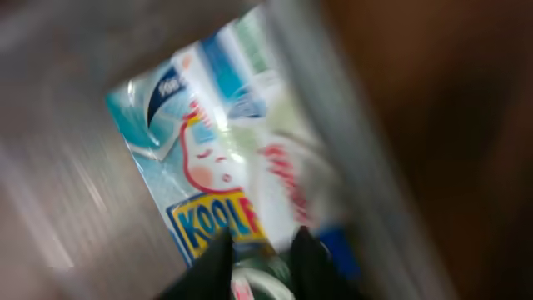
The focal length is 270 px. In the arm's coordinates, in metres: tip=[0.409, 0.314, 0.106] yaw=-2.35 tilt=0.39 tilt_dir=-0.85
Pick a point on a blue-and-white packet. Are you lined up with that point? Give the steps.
Blue-and-white packet: at (208, 158)
Where the gripper would land: (261, 209)
Gap right in the image ≈ -0.034 m
Gap up in the image ≈ 0.026 m
Image right, in the arm's axes = (cos(yaw), sin(yaw)) = (cos(-2.35), sin(-2.35)) = (-0.703, -0.711)
Image up, in the arm's axes = (-sin(yaw), cos(yaw)) = (0.711, -0.703)
Move = gap right × image right + gap up × image up = -0.034 × (-0.703, -0.711) + 0.026 × (0.711, -0.703) = (0.042, 0.006) m
Goal = tip + move = (0.409, 0.314) + (0.042, 0.006) = (0.451, 0.320) m
Distance to move = √(0.042² + 0.006²) = 0.042 m
Lined up (within 0.02 m)? 0.042 ≥ 0.02, so no
